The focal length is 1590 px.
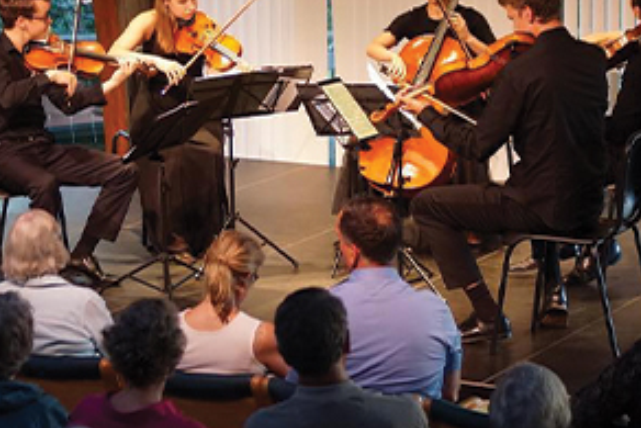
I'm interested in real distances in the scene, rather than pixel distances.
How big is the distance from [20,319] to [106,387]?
22.2 inches

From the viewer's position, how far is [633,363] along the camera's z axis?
12.8 feet

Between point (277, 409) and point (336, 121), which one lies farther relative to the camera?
point (336, 121)

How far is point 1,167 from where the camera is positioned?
696 centimetres

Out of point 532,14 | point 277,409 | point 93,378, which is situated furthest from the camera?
point 532,14

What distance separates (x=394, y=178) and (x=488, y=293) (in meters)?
0.98

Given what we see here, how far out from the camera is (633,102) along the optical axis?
6773mm

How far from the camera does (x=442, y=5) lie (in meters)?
7.48

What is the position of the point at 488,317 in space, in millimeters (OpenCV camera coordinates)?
(646, 396, 6173)

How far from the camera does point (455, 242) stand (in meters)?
6.20

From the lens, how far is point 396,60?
7.03 m

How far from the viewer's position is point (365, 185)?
764 centimetres

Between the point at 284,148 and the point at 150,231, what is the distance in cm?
296

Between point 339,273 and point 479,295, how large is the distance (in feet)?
3.75

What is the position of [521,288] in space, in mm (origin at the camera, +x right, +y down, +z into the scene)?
(886, 328, 7071)

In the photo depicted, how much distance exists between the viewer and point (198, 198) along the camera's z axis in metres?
7.55

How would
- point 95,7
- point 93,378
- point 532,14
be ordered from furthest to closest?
point 95,7 → point 532,14 → point 93,378

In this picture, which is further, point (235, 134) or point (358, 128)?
point (235, 134)

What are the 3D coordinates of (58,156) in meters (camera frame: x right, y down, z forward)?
(-1.17, -0.25, 7.07)

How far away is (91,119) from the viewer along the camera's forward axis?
11369 mm

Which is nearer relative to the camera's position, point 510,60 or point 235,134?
point 510,60

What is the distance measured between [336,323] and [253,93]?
3.23 meters

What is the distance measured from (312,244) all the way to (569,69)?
7.52 feet
